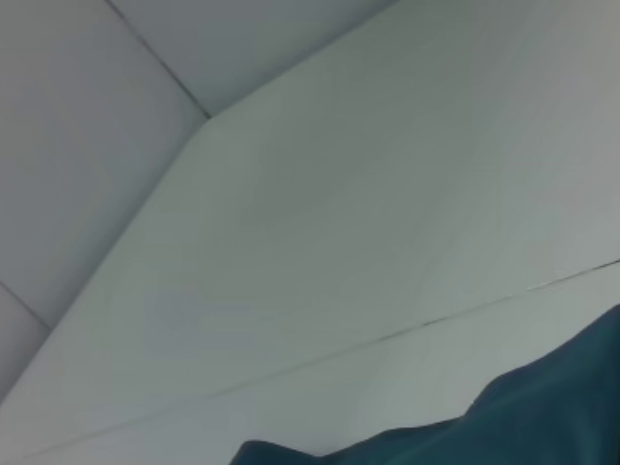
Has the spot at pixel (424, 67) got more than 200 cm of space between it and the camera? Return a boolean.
False
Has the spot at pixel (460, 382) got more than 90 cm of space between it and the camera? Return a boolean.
False
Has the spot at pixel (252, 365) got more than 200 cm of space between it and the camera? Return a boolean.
False
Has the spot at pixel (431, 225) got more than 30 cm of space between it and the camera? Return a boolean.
True
